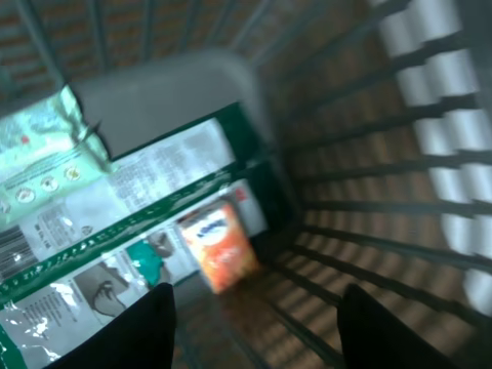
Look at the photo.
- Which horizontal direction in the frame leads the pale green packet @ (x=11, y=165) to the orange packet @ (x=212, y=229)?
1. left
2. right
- 2.
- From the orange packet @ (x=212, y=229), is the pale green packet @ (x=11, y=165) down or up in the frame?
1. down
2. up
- 2.
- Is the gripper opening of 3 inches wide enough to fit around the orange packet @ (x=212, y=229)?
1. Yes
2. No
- 1.
